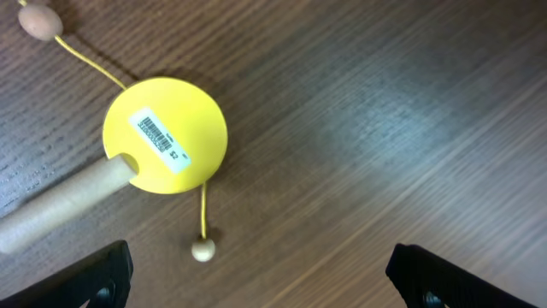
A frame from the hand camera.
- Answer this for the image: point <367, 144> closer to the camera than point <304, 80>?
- no
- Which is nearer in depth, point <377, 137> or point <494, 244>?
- That's point <377, 137>.
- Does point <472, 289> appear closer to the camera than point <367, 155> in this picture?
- yes
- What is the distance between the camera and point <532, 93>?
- 17.7 cm, roughly.
